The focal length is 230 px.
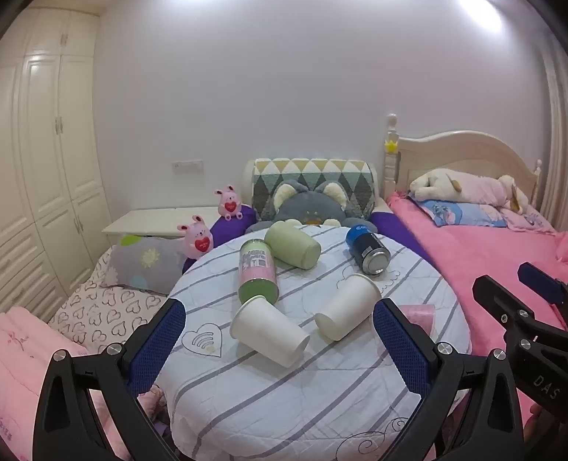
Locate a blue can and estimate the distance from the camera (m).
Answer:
(368, 250), 0.419 m

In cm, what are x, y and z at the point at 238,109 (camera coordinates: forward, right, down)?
(120.4, -26.6, -72.6)

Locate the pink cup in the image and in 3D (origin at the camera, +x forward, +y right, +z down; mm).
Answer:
(419, 315), at (253, 185, 114)

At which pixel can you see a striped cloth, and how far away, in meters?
[283,398], 0.215 meters

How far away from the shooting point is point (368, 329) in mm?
308

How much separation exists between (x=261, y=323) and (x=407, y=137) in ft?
4.570

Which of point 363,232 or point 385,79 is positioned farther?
point 385,79

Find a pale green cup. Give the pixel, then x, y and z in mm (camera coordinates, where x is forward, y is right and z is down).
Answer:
[292,249], at (447, 17, 37)

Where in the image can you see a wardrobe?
(35,158)

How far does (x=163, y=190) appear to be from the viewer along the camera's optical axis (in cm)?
149.9

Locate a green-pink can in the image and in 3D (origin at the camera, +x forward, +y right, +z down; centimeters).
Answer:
[259, 271], at (35.3, -3.9, 6.4)

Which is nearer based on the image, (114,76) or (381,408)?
(381,408)

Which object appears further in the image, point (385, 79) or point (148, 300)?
point (385, 79)

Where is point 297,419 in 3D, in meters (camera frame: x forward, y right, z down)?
(0.188, 0.017, 0.211)

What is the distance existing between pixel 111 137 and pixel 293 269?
1831 millimetres

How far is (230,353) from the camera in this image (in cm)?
27.6

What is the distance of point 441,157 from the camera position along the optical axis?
1.178 m

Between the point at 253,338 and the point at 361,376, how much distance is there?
148 millimetres

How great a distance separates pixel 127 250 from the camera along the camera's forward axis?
1072 millimetres

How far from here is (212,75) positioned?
1.102 meters

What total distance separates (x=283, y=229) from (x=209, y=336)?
0.848 feet

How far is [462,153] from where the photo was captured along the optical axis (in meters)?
1.137

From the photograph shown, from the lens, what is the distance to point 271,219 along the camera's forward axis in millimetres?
1158
